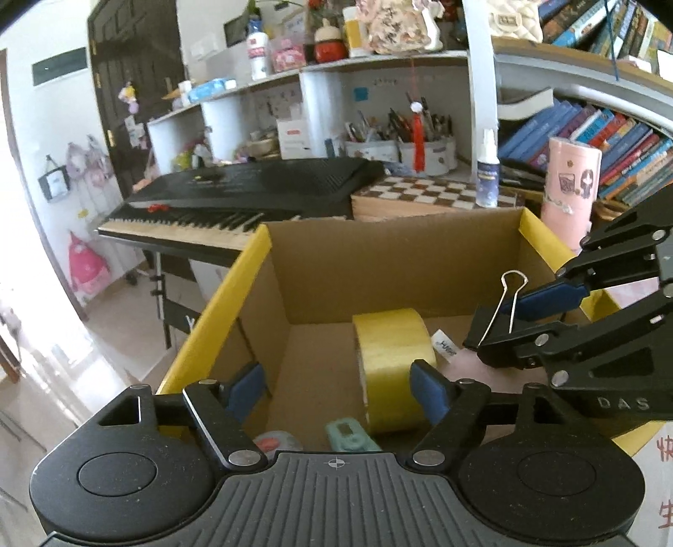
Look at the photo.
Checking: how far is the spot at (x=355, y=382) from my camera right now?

About 25.5 centimetres.

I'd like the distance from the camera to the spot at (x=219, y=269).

About 118.4 centimetres.

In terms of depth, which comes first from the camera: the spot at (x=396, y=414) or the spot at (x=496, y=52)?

The spot at (x=396, y=414).

